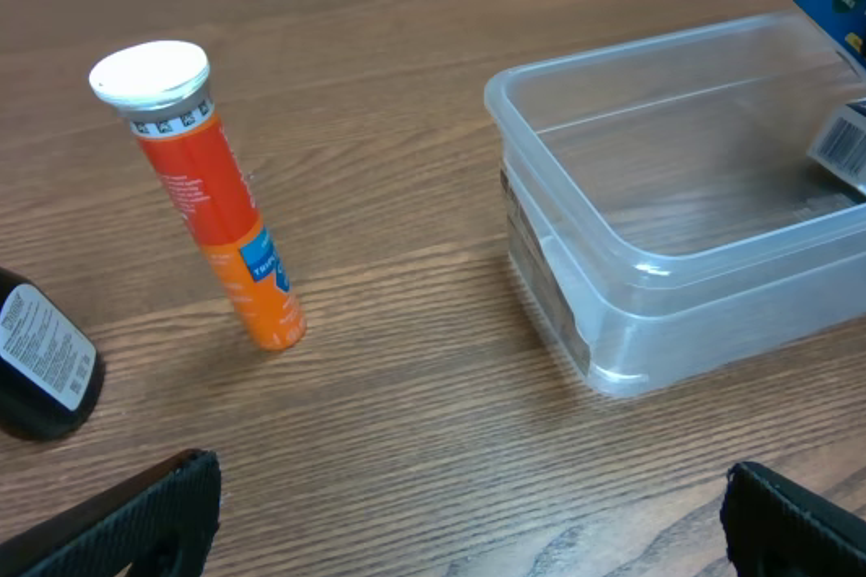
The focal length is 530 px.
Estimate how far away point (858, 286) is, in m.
0.240
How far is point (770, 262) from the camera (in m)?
0.181
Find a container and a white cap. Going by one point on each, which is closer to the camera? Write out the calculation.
Container: at (683, 156), depth ≈ 35.2 cm
White cap: at (151, 73), depth ≈ 15.9 cm
Compare the depths: 15.9 < 35.2
Closer to the camera: white cap
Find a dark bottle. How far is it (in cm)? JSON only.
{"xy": [25, 364], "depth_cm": 20.3}
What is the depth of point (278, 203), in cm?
33.3
